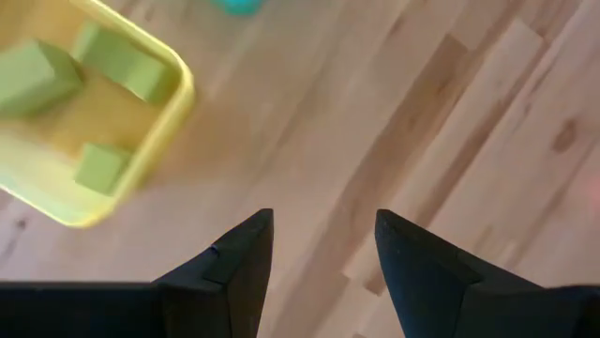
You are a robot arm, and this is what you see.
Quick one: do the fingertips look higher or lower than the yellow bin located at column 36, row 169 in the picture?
lower
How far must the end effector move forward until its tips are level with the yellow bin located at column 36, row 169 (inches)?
4.6 in
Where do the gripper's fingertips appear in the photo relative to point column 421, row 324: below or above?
above
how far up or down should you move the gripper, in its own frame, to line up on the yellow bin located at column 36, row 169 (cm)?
2.1 cm down
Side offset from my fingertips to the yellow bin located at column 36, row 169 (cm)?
21.3 cm to the left
